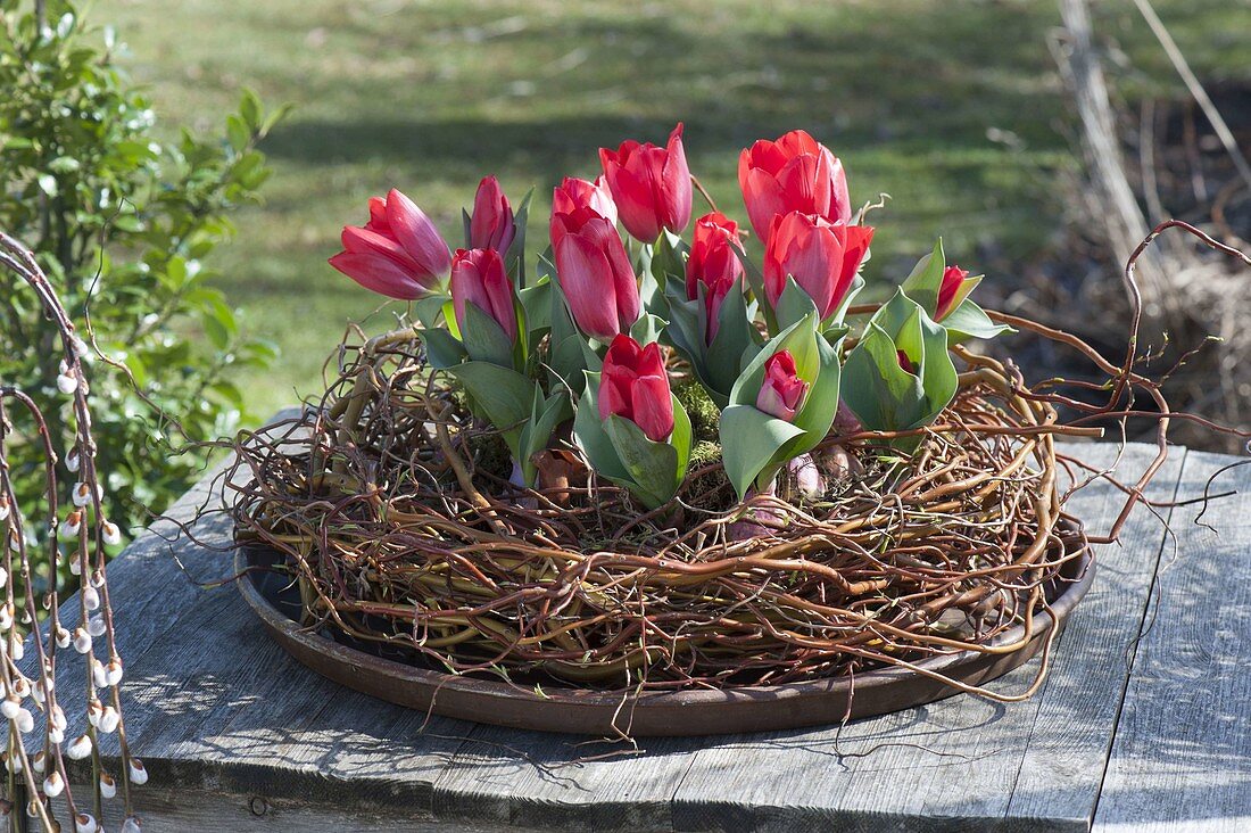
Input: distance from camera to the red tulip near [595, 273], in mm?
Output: roughly 1025 millimeters
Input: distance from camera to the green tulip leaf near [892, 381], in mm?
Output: roughly 1058 millimeters
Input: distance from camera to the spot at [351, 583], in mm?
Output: roughly 1091 millimeters
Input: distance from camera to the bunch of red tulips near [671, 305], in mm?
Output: roughly 1081 millimeters
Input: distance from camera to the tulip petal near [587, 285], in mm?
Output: roughly 1028 millimeters
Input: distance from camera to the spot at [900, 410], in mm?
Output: roughly 1067 millimeters
